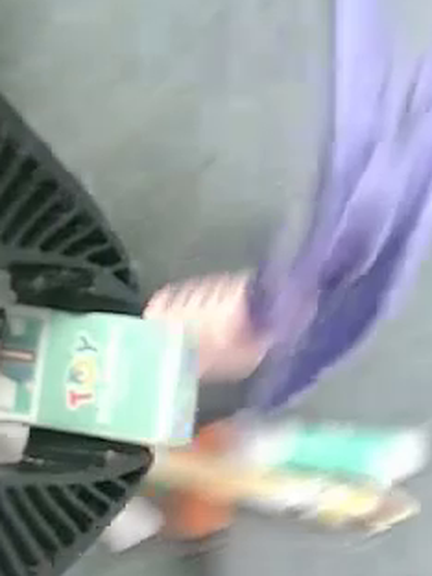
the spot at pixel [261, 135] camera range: 0.370 meters
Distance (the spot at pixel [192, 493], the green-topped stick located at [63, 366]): 0.208 meters
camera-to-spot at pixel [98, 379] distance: 0.121 meters
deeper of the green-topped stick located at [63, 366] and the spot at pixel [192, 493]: the spot at pixel [192, 493]
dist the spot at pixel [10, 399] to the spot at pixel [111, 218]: 0.211 meters
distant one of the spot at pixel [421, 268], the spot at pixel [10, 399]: the spot at pixel [421, 268]
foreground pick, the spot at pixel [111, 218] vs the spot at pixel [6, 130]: the spot at pixel [6, 130]
